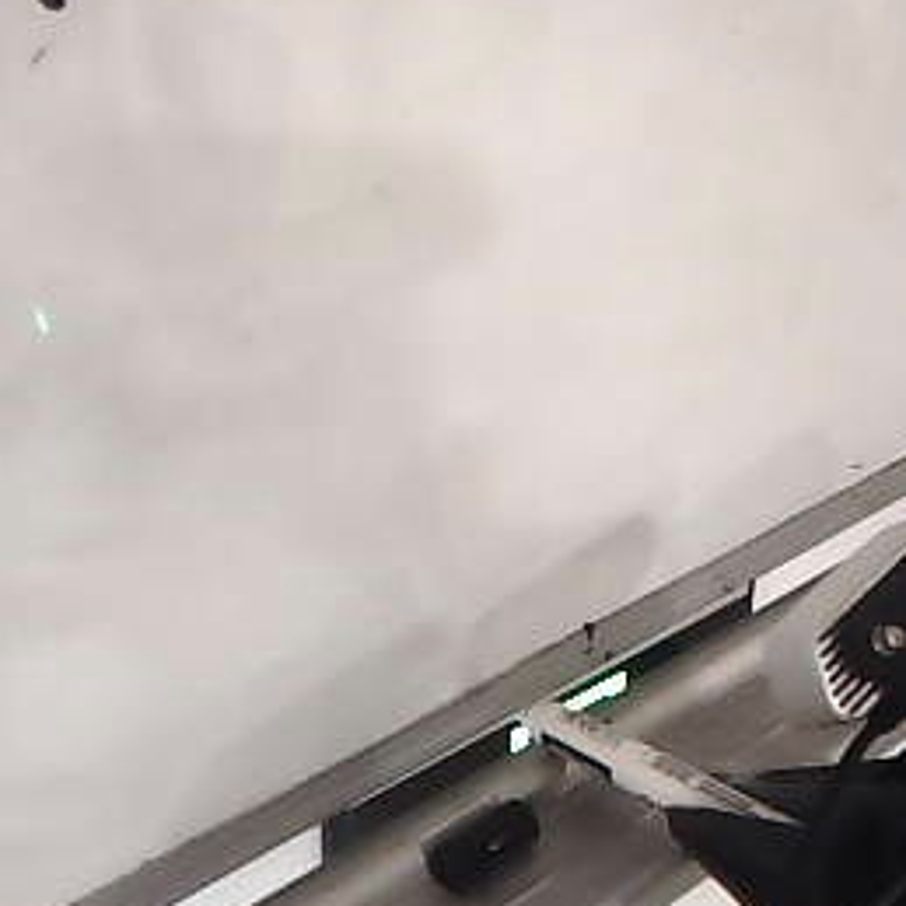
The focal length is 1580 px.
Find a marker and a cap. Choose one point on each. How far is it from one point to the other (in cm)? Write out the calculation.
Marker: pixel (624, 760), depth ≈ 47.4 cm
Cap: pixel (480, 841), depth ≈ 46.7 cm
Difference in the image plane ≈ 4.8 cm
Depth difference = 47.4 - 46.7 = 0.7 cm
Total distance = √(difference in the image plane² + depth difference²) = √(4.8² + 0.7²) = 4.9 cm
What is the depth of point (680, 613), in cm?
53.1
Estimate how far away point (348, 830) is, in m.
0.460
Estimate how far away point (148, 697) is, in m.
0.386
